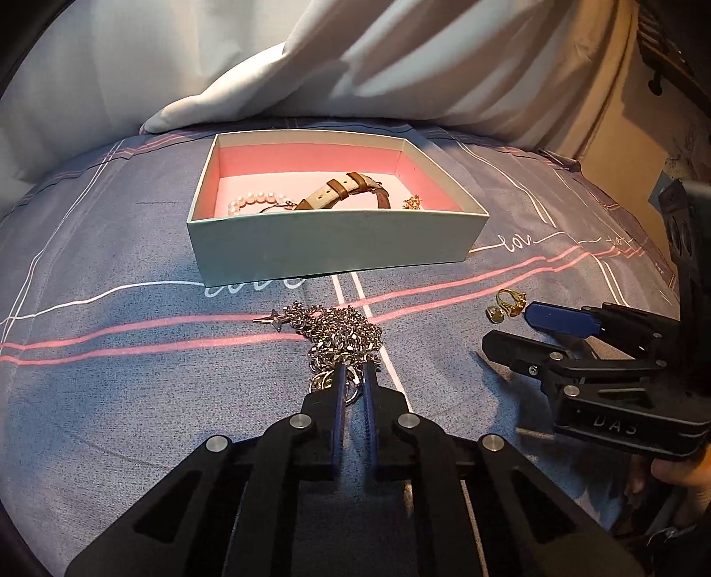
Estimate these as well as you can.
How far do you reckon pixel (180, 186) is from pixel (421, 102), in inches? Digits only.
15.2

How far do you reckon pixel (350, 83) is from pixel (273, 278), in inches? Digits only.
12.0

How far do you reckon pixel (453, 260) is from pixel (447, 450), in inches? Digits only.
6.6

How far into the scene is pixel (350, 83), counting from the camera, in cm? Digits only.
28.2

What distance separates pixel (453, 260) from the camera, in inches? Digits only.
8.1

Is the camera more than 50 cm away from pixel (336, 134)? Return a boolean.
False

